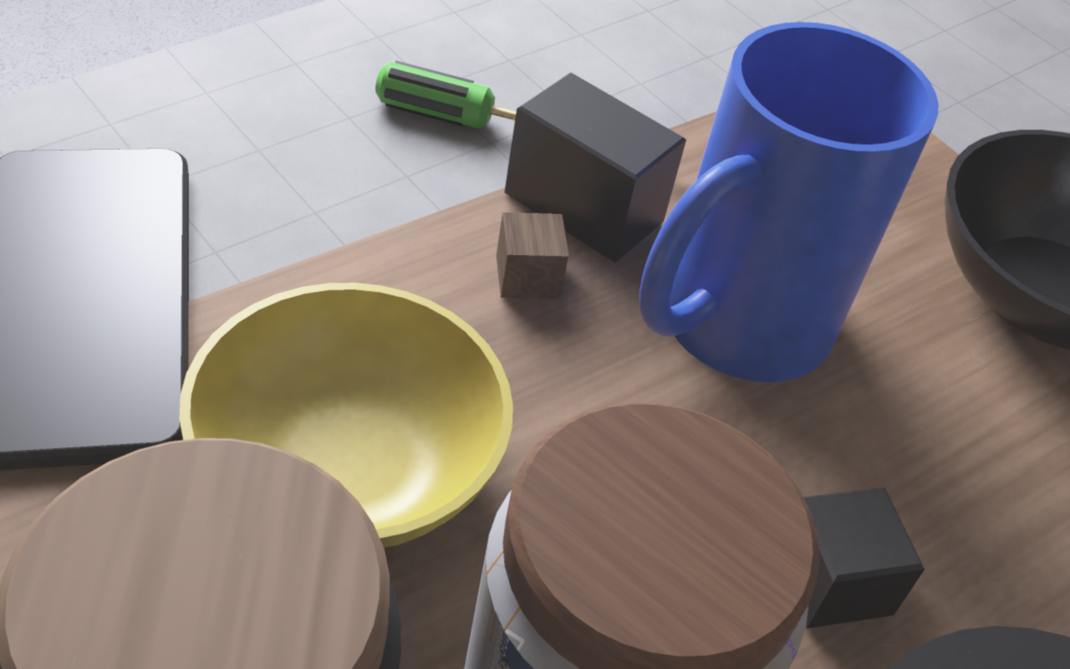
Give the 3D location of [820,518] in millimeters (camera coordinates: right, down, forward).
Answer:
(85, 55, 373)

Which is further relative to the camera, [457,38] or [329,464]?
[457,38]

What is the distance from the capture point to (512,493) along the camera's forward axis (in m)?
0.27

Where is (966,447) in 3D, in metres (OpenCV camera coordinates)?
(0.151, 0.040, 0.438)

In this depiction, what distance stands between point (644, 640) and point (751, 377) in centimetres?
21.2

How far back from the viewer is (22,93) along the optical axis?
19.70 inches

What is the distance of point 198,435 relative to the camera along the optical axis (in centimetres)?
37.1

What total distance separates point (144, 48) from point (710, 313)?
4.716ft

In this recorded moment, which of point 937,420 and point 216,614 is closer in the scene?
point 216,614

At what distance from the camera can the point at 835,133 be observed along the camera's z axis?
437 millimetres

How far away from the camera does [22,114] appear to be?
0.49 m

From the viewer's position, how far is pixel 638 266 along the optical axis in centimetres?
47.9

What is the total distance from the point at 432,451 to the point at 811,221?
0.14 metres

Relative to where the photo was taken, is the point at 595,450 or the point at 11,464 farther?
the point at 11,464

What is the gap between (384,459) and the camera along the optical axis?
39.8cm

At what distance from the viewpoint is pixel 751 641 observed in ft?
0.81

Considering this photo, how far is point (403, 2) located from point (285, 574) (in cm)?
39.5
